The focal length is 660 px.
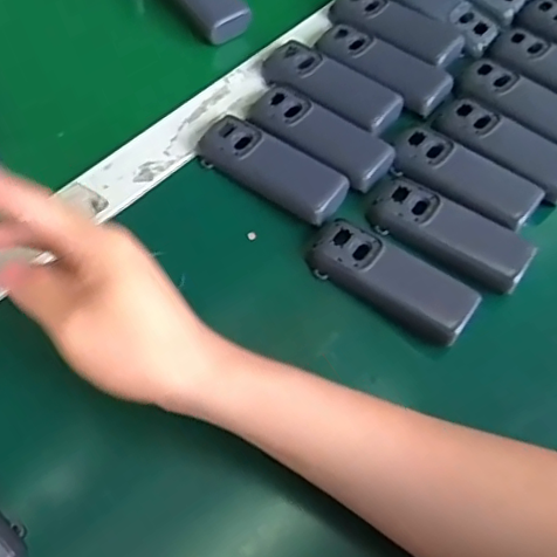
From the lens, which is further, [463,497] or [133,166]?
[133,166]

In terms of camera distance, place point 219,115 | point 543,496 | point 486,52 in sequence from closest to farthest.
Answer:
point 543,496 → point 219,115 → point 486,52

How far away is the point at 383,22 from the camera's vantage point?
519mm

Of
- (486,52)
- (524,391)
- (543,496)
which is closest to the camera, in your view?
(543,496)

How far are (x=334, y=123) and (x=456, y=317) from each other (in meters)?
0.163

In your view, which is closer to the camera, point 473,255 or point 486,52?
point 473,255

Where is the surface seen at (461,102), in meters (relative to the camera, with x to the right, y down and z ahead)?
(0.133, -0.129, 0.497)

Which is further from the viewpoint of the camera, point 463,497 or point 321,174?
point 321,174

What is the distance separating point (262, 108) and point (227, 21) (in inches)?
3.33

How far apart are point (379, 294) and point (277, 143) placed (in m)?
0.127

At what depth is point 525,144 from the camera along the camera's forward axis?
0.481 meters

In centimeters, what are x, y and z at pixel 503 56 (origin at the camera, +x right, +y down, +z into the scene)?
(17.2, -17.1, 52.7)

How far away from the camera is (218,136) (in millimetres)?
458

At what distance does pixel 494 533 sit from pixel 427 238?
0.628 ft

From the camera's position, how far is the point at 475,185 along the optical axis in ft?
1.512

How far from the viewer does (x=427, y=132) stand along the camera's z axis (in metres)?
0.477

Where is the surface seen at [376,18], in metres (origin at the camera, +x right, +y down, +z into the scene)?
(0.074, -0.201, 0.520)

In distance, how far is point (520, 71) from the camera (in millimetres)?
515

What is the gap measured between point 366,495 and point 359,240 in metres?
0.165

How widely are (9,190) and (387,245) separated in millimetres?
229

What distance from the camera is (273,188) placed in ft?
1.461

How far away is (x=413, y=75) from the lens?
49.8cm

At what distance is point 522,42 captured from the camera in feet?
1.739
